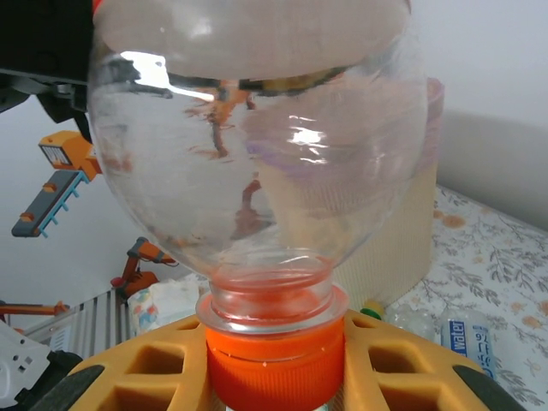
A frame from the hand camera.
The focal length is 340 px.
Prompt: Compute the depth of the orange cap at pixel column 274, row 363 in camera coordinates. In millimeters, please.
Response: 65

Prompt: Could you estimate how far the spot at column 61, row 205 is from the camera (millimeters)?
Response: 632

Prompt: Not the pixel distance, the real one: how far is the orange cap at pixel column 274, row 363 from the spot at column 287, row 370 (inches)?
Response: 0.1

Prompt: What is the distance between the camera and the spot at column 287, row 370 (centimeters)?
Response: 6.6

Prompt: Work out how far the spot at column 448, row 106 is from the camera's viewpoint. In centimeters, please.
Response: 70.5

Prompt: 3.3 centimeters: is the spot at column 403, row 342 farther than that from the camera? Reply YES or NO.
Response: YES

